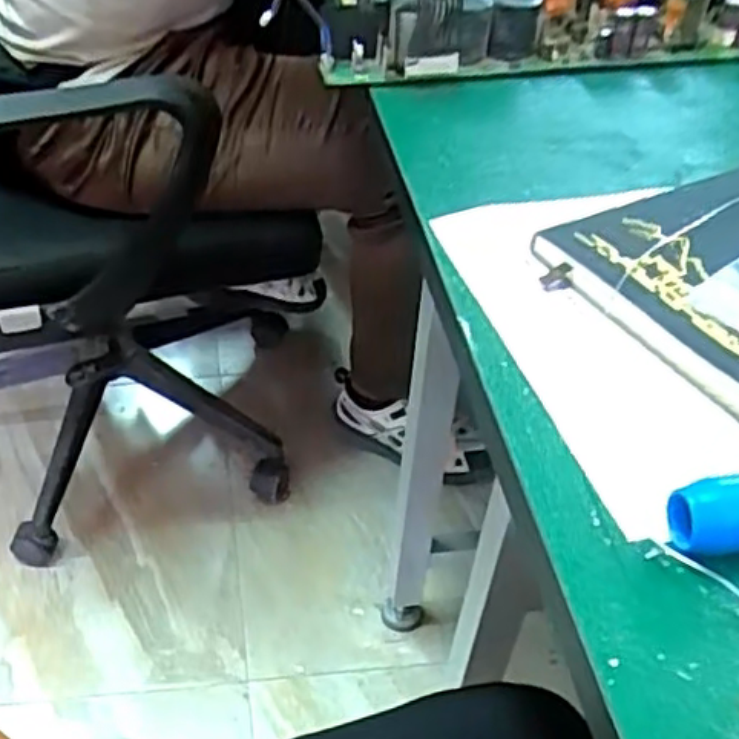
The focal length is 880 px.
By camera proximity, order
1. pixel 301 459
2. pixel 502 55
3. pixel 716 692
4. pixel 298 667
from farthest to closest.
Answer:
pixel 301 459, pixel 298 667, pixel 502 55, pixel 716 692

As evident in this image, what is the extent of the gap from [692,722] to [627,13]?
1.581 ft

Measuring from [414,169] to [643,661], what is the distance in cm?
30.3

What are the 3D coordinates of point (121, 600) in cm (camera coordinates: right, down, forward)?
(-34.7, 32.3, 117.6)

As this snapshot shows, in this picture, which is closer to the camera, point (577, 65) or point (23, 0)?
point (577, 65)

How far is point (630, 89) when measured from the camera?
0.605 m

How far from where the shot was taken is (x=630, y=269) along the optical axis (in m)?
0.414

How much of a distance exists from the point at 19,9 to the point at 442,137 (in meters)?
0.689

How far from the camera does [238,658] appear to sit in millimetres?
1106

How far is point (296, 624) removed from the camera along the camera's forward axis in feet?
3.852

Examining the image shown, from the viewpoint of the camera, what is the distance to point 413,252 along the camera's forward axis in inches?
46.35

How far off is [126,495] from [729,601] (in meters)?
1.148

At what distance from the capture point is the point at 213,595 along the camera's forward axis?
1194 millimetres

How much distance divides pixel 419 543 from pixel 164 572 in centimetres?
39.6

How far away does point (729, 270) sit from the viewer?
409 mm

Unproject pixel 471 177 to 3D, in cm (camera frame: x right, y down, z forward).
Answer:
(5.2, -9.8, 50.7)

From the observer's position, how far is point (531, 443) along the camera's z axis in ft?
1.129

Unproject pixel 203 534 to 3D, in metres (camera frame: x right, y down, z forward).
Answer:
(-0.247, 0.245, 1.272)

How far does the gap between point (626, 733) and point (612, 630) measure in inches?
1.35

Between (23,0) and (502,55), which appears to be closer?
(502,55)

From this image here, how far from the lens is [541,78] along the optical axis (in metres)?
0.615

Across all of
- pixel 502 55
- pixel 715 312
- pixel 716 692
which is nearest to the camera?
pixel 716 692

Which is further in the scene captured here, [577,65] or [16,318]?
[16,318]
